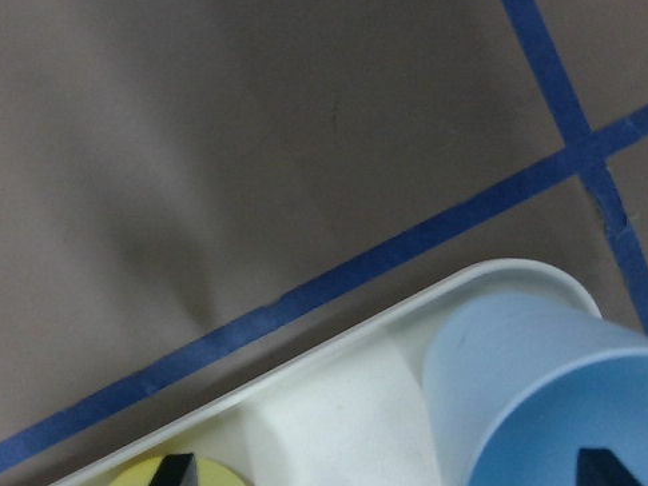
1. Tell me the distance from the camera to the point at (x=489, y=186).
20.9 centimetres.
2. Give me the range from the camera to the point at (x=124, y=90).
19.5 centimetres.
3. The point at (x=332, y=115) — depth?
20.1 centimetres.
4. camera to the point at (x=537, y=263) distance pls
20.6 centimetres.
